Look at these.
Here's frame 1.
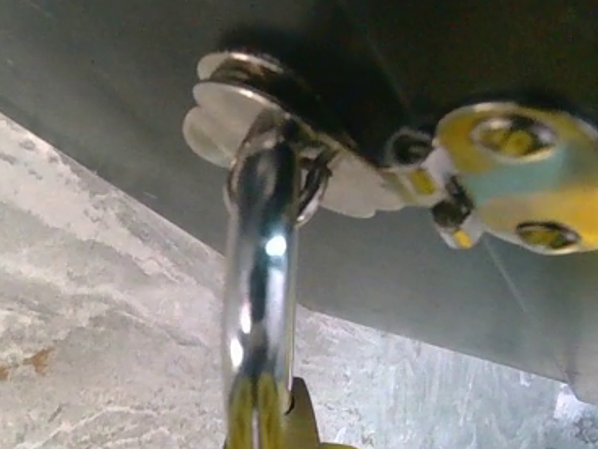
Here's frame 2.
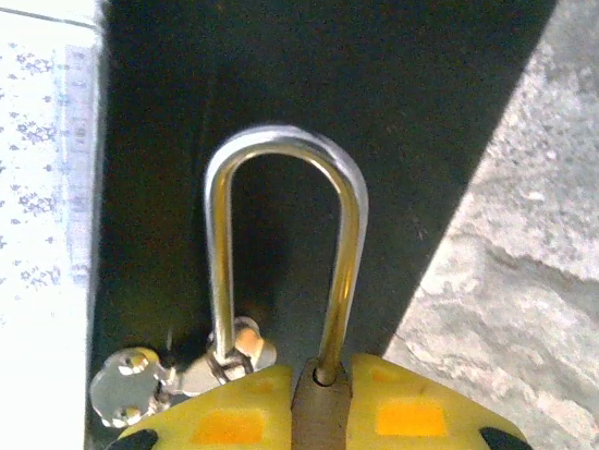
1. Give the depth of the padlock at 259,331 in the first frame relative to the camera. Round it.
0.06 metres
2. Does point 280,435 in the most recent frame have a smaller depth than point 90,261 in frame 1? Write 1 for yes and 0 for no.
1
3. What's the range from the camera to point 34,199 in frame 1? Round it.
0.10 metres
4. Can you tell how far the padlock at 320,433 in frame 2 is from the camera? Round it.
0.08 metres
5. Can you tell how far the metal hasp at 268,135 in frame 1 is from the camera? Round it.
0.06 metres
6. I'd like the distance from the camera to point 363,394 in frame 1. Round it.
0.21 metres
